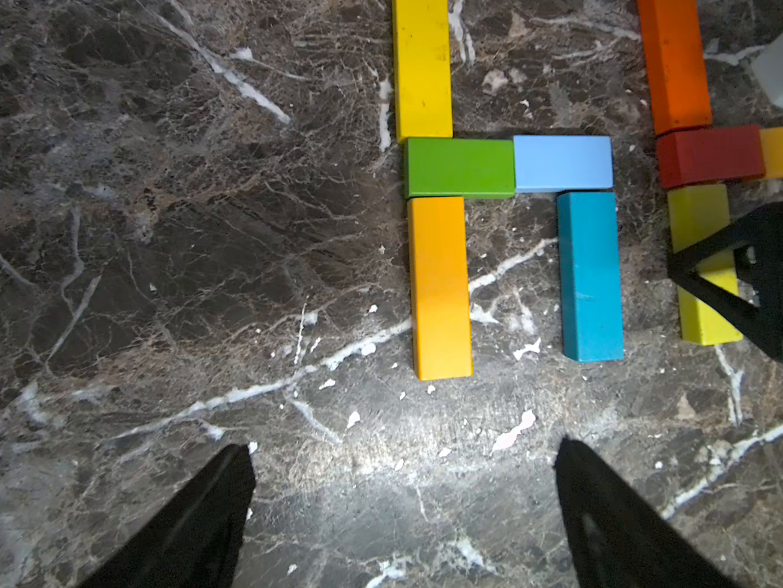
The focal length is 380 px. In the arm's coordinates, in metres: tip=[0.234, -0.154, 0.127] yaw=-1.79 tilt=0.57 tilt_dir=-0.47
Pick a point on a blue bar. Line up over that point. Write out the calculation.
Blue bar: at (589, 276)
Spot straight below the gripper: (365, 360)
Offset right in the image ≈ 0.126 m
Offset up in the image ≈ 0.042 m
Image right, in the arm's axes = (cos(yaw), sin(yaw)) = (cos(-1.79), sin(-1.79)) = (-0.217, -0.976)
Image up, in the arm's axes = (-sin(yaw), cos(yaw)) = (0.976, -0.217)
Move = offset right * image right + offset up * image up = 0.126 * (-0.217, -0.976) + 0.042 * (0.976, -0.217) = (0.014, -0.132) m
Goal = tip + move = (0.234, -0.154) + (0.014, -0.132) = (0.248, -0.286) m
Length of the move = sqrt(0.014^2 + (-0.132)^2) = 0.133 m
Lined up to begin with (within 0.02 m)? 0.133 >= 0.02, so no
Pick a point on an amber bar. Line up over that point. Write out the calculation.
Amber bar: at (440, 289)
Spot straight below the gripper: (365, 360)
Offset right in the image ≈ 0.038 m
Offset up in the image ≈ 0.036 m
Image right, in the arm's axes = (cos(yaw), sin(yaw)) = (cos(-1.79), sin(-1.79)) = (-0.217, -0.976)
Image up, in the arm's axes = (-sin(yaw), cos(yaw)) = (0.976, -0.217)
Move = offset right * image right + offset up * image up = 0.038 * (-0.217, -0.976) + 0.036 * (0.976, -0.217) = (0.027, -0.045) m
Goal = tip + move = (0.234, -0.154) + (0.027, -0.045) = (0.261, -0.199) m
Length of the move = sqrt(0.027^2 + (-0.045)^2) = 0.052 m
Lined up to begin with (within 0.02 m)? 0.052 >= 0.02, so no
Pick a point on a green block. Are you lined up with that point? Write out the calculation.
Green block: at (460, 169)
Spot straight below the gripper: (365, 360)
Offset right in the image ≈ 0.050 m
Offset up in the image ≈ 0.097 m
Image right, in the arm's axes = (cos(yaw), sin(yaw)) = (cos(-1.79), sin(-1.79)) = (-0.217, -0.976)
Image up, in the arm's axes = (-sin(yaw), cos(yaw)) = (0.976, -0.217)
Move = offset right * image right + offset up * image up = 0.050 * (-0.217, -0.976) + 0.097 * (0.976, -0.217) = (0.084, -0.070) m
Goal = tip + move = (0.234, -0.154) + (0.084, -0.070) = (0.318, -0.224) m
Length of the move = sqrt(0.084^2 + (-0.070)^2) = 0.109 m
Lined up (within 0.02 m)? 0.109 >= 0.02, so no
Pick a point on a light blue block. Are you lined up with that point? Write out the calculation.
Light blue block: at (563, 164)
Spot straight below the gripper: (365, 360)
Offset right in the image ≈ 0.111 m
Offset up in the image ≈ 0.101 m
Image right, in the arm's axes = (cos(yaw), sin(yaw)) = (cos(-1.79), sin(-1.79)) = (-0.217, -0.976)
Image up, in the arm's axes = (-sin(yaw), cos(yaw)) = (0.976, -0.217)
Move = offset right * image right + offset up * image up = 0.111 * (-0.217, -0.976) + 0.101 * (0.976, -0.217) = (0.074, -0.130) m
Goal = tip + move = (0.234, -0.154) + (0.074, -0.130) = (0.308, -0.284) m
Length of the move = sqrt(0.074^2 + (-0.130)^2) = 0.150 m
Lined up (within 0.02 m)? 0.150 >= 0.02, so no
